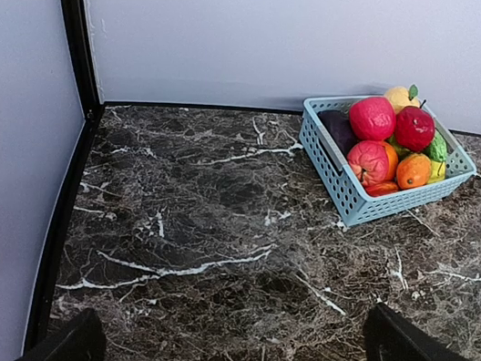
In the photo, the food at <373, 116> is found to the right of the gripper.
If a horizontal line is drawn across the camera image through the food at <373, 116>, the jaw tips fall below it.
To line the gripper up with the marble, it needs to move 21 mm to the left.
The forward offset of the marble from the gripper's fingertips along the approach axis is 244 mm.
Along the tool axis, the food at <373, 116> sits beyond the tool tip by 359 mm.
